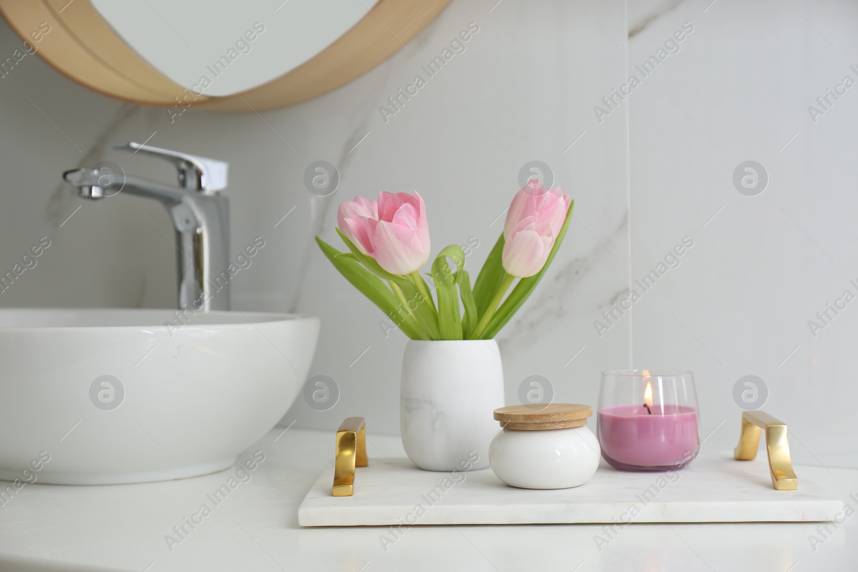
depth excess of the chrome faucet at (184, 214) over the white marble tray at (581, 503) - 0.379 m
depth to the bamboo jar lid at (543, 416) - 0.722 m
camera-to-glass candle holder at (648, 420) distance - 0.758 m
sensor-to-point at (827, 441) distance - 0.889 m
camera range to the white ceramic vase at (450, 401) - 0.802 m
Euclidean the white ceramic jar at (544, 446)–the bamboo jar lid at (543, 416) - 0.023 m
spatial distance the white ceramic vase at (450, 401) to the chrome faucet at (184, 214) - 0.429 m
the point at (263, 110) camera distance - 1.145 m
